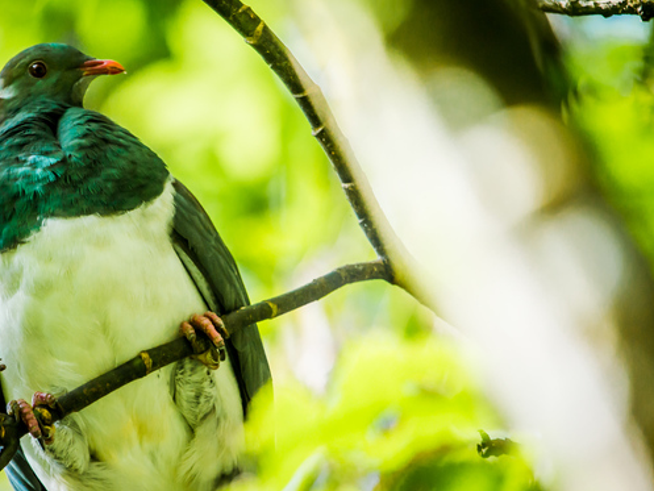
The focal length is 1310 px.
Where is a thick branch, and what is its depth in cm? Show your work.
Location: (230, 323)
Edges: (20, 433), (383, 262)
Size in pixels = √((383 - 20)² + (433 - 262)²) = 401 px
Physical size ≈ 21.7 cm
Depth = focal length × physical size / size in pixels = 1310 × 21.7 / 401 = 70.9 cm
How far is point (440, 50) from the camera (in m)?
0.539
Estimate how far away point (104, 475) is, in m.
0.897
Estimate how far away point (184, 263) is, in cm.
86.5
